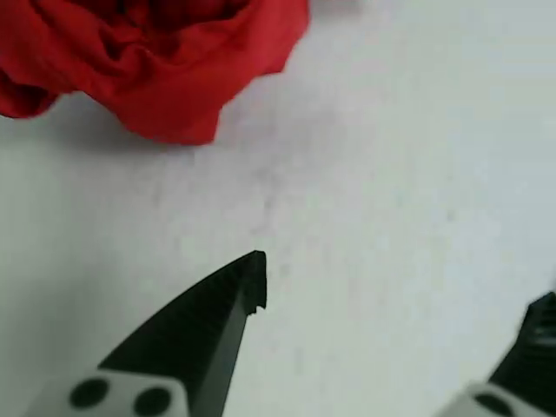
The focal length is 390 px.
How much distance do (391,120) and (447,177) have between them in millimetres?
46

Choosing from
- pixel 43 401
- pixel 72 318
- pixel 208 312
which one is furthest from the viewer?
pixel 72 318

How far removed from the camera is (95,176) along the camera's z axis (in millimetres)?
214

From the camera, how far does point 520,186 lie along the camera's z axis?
22.6 cm

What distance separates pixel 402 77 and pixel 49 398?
22.0 cm

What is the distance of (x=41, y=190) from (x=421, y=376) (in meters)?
0.230

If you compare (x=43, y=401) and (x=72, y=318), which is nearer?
(x=43, y=401)

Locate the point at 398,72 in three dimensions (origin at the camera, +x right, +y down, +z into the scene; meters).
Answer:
(0.064, -0.079, 0.227)

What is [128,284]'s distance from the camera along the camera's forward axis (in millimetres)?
212

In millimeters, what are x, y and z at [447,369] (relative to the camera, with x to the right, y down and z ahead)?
(89, 89, 217)

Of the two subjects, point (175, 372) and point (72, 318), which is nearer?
point (175, 372)

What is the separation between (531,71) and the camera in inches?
9.09

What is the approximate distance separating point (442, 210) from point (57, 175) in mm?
213

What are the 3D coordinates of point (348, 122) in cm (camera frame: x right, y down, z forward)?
(3.5, -4.9, 22.3)

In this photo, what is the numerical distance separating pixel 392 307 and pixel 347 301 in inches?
0.98

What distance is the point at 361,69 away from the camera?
0.226 metres

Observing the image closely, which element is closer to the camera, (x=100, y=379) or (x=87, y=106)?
(x=100, y=379)

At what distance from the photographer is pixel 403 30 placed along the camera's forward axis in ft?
0.750

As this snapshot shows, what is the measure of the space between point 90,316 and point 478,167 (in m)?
0.230

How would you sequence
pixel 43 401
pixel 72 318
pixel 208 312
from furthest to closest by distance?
pixel 72 318 → pixel 208 312 → pixel 43 401

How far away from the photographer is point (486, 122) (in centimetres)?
22.7

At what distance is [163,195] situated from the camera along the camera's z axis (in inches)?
8.50

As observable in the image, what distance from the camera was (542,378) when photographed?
8.1 centimetres
